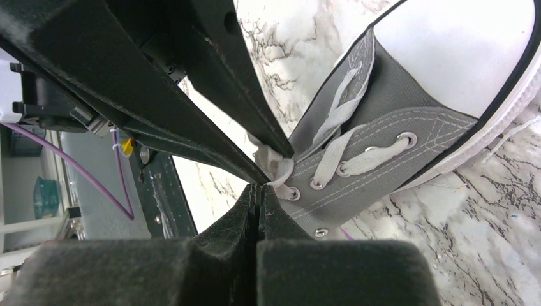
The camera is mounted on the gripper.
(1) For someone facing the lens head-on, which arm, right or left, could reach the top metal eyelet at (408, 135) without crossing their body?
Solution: left
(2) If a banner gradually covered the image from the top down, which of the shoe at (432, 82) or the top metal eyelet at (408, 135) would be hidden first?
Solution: the shoe
